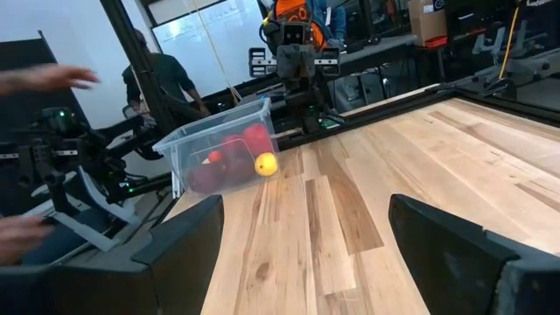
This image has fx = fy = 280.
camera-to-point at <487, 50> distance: 2.5 m
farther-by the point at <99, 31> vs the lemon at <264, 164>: 2.1 m
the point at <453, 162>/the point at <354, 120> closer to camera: the point at <453, 162>
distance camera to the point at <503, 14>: 2.2 m
